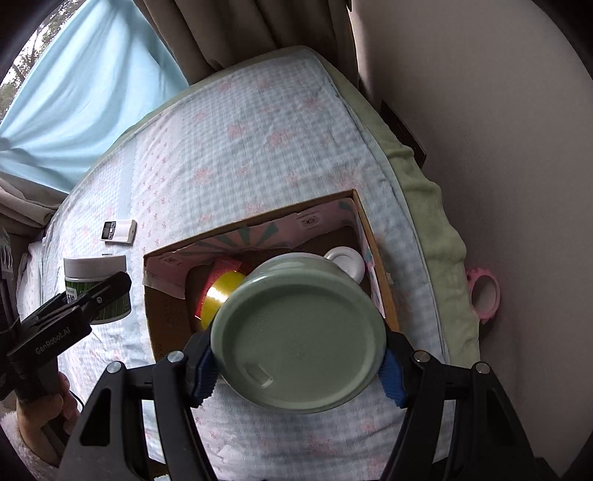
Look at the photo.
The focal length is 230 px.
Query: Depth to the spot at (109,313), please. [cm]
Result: 14.6
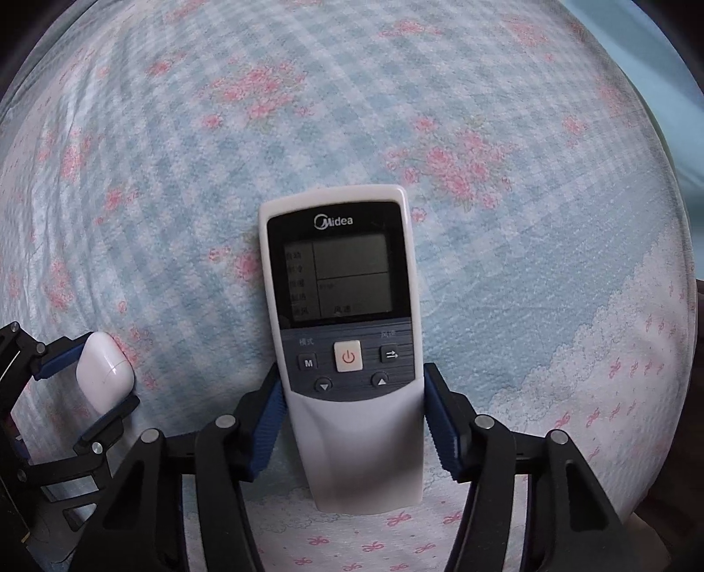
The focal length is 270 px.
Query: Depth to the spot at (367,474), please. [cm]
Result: 10.2
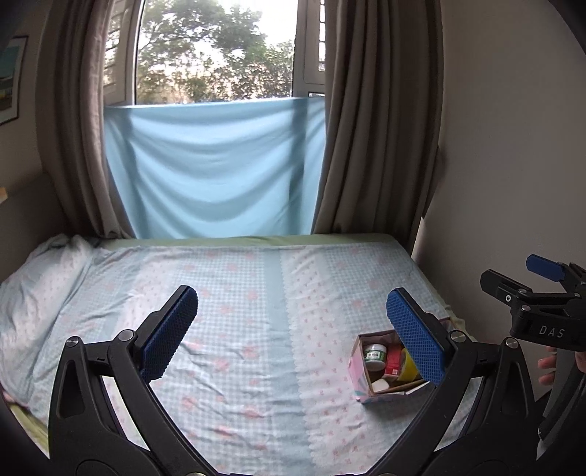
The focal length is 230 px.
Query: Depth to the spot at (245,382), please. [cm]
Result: 47.2
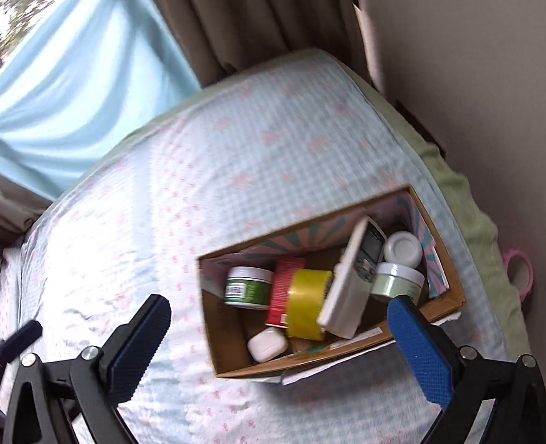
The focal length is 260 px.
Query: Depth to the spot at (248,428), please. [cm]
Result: 30.9
